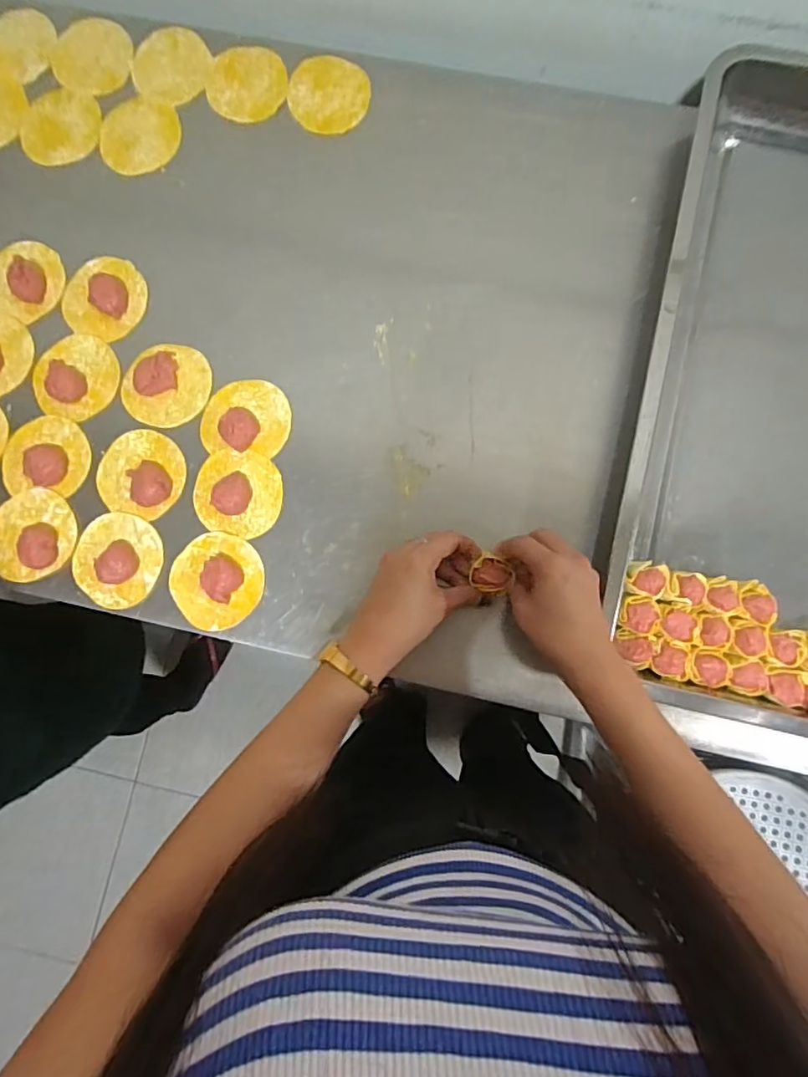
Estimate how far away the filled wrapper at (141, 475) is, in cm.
51.7
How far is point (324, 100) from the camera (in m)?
0.56
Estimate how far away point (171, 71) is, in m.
0.57
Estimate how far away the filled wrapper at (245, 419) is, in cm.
51.8
